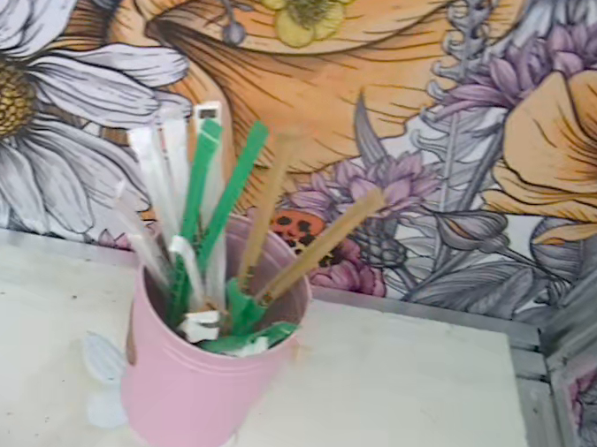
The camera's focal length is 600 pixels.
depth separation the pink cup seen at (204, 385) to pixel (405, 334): 22.8 cm.
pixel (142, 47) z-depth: 42.2 cm.
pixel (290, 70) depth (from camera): 44.4 cm.
